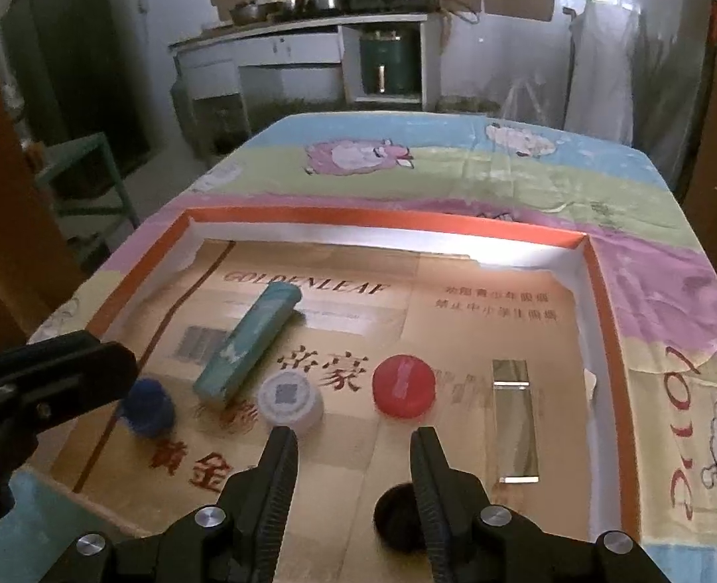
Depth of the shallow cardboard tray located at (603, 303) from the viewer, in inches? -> Roughly 7.7 in from the viewpoint.
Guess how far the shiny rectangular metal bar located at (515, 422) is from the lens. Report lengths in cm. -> 15.8 cm or so.
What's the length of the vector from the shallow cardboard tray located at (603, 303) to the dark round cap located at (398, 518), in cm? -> Straight line: 15.5 cm.
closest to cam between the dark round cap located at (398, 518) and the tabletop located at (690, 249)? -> The dark round cap, I think.
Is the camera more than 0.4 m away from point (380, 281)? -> no
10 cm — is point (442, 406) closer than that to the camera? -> no
